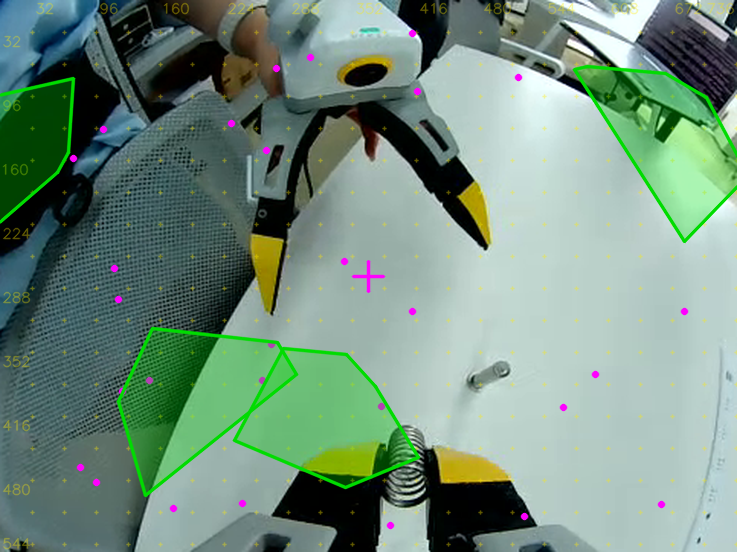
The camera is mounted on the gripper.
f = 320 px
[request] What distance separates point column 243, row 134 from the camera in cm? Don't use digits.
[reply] twenty-six centimetres
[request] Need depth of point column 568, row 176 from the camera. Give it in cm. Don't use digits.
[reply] thirty-five centimetres
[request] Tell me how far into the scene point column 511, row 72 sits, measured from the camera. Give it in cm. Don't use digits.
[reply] forty-eight centimetres
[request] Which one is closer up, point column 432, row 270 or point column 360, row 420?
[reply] point column 360, row 420
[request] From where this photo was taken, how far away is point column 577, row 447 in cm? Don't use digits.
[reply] twenty-one centimetres
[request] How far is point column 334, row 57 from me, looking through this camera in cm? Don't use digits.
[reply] twelve centimetres
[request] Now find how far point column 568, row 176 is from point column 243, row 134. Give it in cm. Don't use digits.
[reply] thirty-eight centimetres
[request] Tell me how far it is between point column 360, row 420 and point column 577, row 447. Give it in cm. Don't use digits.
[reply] nineteen centimetres
